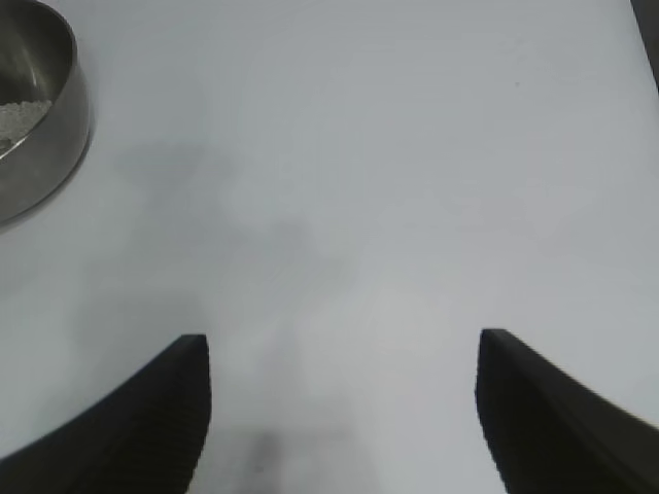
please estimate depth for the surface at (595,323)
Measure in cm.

~35.2cm.

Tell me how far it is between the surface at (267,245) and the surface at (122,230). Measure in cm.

~10.7cm.

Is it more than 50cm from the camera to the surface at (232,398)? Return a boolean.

False

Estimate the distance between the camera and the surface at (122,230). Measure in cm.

~38.8cm.

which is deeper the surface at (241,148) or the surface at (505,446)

The surface at (241,148).

